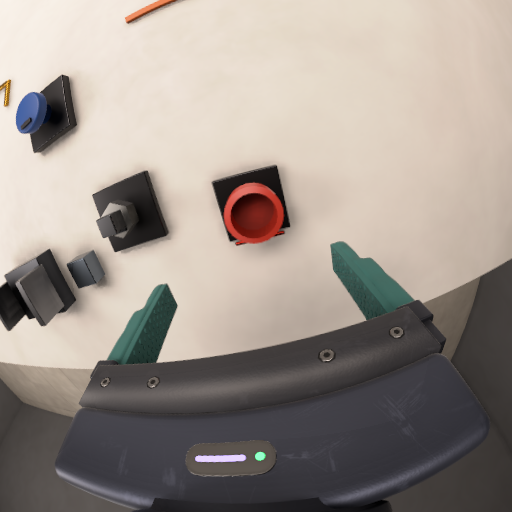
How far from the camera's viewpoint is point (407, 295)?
81 mm

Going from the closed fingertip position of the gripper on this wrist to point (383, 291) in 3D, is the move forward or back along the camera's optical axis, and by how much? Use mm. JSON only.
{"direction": "back", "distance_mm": 64}

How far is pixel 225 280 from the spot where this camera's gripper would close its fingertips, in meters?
0.22

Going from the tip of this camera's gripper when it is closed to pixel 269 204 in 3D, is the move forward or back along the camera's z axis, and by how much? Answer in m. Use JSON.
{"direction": "forward", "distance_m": 0.128}

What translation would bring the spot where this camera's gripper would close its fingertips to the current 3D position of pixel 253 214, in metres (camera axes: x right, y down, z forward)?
(0.001, -0.065, 0.132)

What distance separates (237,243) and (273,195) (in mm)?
74

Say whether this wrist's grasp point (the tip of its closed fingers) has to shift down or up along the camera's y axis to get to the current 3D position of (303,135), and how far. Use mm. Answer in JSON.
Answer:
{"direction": "up", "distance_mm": 178}

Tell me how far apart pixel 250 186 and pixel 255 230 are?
0.06 meters

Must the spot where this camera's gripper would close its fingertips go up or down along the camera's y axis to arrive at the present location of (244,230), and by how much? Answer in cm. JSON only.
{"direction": "up", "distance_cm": 4.5}

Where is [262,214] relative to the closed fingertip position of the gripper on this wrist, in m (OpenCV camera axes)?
(0.012, -0.065, 0.132)

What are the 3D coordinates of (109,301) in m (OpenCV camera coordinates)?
(-0.280, 0.087, 0.380)

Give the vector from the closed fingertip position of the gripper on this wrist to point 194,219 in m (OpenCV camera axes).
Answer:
(-0.085, -0.067, 0.175)

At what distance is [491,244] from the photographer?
1.217 ft

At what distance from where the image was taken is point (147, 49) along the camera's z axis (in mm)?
215

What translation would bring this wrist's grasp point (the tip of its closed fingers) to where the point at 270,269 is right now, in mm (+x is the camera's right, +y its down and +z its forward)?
(27, 7, 214)

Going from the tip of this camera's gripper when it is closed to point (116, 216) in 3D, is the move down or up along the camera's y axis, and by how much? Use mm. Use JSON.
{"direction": "up", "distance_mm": 64}

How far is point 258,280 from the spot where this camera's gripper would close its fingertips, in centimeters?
22.2

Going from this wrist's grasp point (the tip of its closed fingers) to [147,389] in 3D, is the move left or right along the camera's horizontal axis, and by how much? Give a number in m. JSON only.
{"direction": "left", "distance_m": 0.027}

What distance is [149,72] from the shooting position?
0.763 feet

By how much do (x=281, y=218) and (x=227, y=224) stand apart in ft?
0.20
